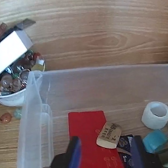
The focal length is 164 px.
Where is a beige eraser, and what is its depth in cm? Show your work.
Position in the image: (109, 135)
Opposite edges: (99, 132), (119, 139)
Size in the image = √((119 − 99)² + (139 − 132)²) = 21 px
Actual size ≈ 2.5 cm
Depth = focal length × actual size ÷ size in the image = 164 × 2.5 ÷ 21 = 19.5 cm
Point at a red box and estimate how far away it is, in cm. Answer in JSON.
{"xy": [95, 162], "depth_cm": 16.8}
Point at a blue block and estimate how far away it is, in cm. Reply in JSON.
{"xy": [156, 140], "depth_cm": 17.9}
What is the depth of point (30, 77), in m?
0.183
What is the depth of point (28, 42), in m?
0.224
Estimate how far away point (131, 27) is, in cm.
29.4
